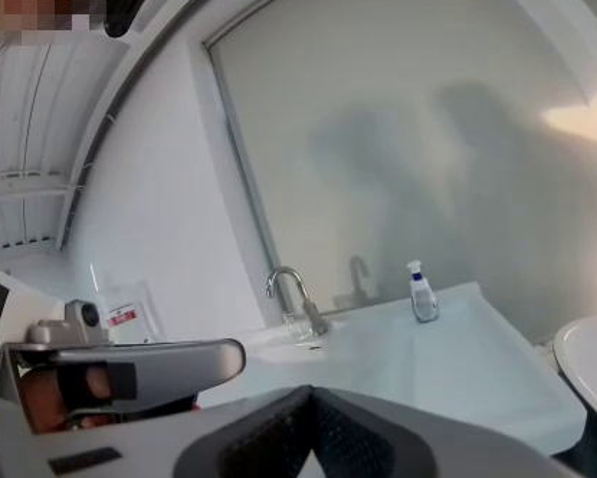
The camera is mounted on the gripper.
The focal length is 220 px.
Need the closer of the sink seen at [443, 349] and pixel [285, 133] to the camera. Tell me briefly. Going with the sink seen at [443, 349].
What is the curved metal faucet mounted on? The faucet is mounted on the white sink.
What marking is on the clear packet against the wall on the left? A red label with white markings
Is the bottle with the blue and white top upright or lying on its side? Upright
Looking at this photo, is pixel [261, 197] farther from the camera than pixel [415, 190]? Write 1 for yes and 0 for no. 1
